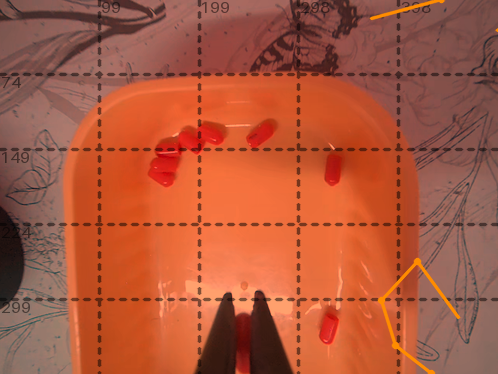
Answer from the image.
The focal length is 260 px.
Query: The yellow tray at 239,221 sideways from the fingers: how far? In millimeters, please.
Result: left: 3 millimetres
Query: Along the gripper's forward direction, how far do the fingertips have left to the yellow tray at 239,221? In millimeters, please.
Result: 85 millimetres
